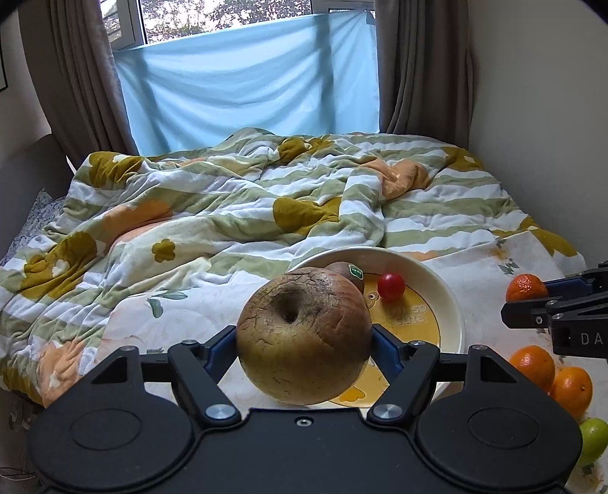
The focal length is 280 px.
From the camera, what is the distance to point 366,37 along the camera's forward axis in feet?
3.291

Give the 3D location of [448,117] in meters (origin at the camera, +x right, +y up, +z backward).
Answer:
(0.704, 0.722, -1.121)

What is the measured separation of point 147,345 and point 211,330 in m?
0.083

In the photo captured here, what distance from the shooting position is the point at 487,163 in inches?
39.26

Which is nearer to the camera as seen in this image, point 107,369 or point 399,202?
point 107,369

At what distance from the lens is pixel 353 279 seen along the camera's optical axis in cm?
27.7

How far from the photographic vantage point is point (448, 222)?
0.675 meters

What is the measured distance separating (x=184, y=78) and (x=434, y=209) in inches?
49.96

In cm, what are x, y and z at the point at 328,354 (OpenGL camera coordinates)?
(1.0, -3.6, -11.0)

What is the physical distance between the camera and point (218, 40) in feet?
3.165

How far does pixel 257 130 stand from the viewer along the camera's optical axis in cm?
114.1

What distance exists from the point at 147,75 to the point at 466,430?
1613 mm

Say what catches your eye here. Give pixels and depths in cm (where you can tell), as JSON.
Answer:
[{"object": "rumpled green-striped flowered quilt", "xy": [228, 213], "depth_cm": 70.6}, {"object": "green fruit", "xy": [593, 437]}, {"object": "big russet-brown apple", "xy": [304, 334], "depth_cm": 11.2}, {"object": "window", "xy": [222, 14]}]

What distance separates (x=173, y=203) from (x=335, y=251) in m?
0.645

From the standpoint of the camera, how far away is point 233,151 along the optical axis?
103.6cm

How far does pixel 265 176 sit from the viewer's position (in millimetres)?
933

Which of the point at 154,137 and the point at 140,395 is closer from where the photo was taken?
the point at 140,395

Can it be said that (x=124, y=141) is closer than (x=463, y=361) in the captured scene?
No
